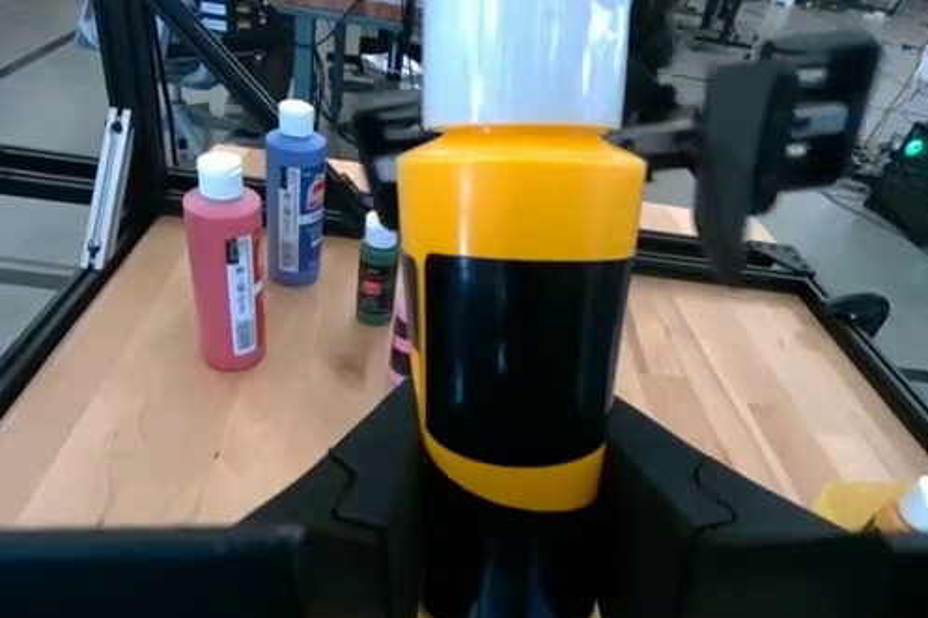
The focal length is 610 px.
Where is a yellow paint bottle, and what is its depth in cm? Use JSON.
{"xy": [520, 187], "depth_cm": 6.8}
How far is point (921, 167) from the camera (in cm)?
309.3
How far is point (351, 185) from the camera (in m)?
0.622
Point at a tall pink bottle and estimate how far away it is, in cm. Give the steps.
Location: (221, 204)
Endpoints: (191, 263), (262, 257)
Apparent size = √((262 − 191)² + (263 − 257)²) = 71 px
Physical size ≈ 4.7 cm
Distance = focal length × physical size / apparent size = 610 × 4.7 / 71 = 40.4 cm
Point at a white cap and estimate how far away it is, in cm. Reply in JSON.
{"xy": [525, 27], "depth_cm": 6.8}
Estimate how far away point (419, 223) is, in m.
0.076
